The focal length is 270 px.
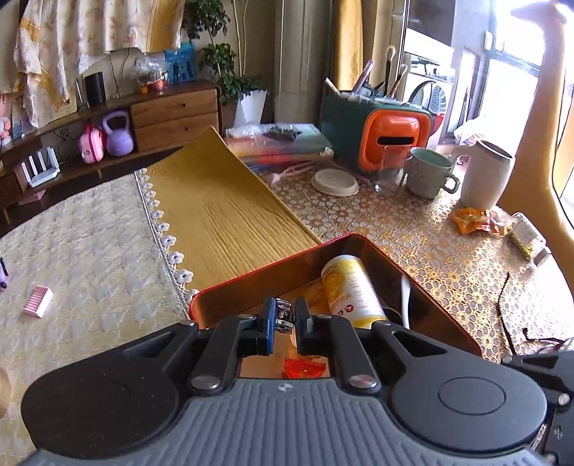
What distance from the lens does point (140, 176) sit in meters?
0.466

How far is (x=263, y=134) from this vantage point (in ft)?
1.576

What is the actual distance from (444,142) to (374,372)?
265.5cm

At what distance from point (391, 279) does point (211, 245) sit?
21.8 cm

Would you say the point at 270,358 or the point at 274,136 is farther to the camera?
the point at 274,136

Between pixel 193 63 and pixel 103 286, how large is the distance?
1673 mm

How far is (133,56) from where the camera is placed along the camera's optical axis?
1.198 meters

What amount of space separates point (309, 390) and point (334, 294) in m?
0.178

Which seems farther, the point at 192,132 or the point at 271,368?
the point at 192,132

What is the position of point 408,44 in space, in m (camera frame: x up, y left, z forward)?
(1.199, -0.765, 1.203)

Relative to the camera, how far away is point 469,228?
0.374 m

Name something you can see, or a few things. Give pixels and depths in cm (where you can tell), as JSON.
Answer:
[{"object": "small metal nail clipper", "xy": [285, 315]}, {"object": "worktop", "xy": [413, 229], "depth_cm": 38.0}, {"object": "small jar", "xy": [529, 235]}, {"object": "orange wrapper", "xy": [474, 220], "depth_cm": 37.5}]

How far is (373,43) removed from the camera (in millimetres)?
1160

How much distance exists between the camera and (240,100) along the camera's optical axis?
1381mm

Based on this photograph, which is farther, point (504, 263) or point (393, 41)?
point (393, 41)

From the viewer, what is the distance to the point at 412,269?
0.317 meters

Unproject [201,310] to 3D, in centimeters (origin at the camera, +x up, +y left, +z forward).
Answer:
(-5.9, 6.8, 20.7)

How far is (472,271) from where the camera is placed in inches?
12.40
